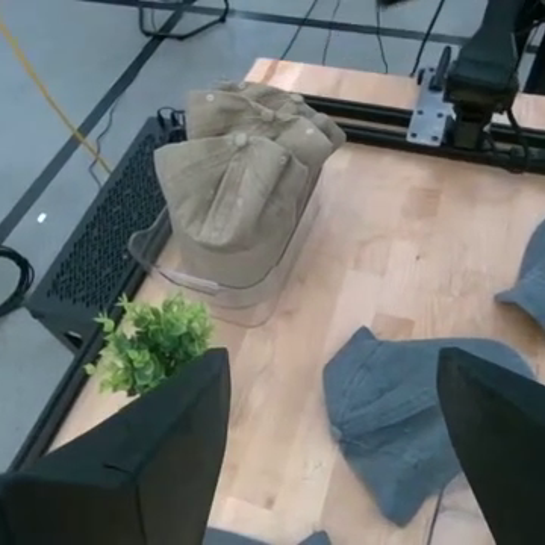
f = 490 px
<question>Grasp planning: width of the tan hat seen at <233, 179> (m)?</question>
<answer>0.150 m</answer>
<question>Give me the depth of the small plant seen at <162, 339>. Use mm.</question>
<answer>440 mm</answer>
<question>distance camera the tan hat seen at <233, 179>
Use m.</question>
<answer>0.538 m</answer>
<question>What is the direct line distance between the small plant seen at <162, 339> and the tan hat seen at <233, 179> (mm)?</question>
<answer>198 mm</answer>
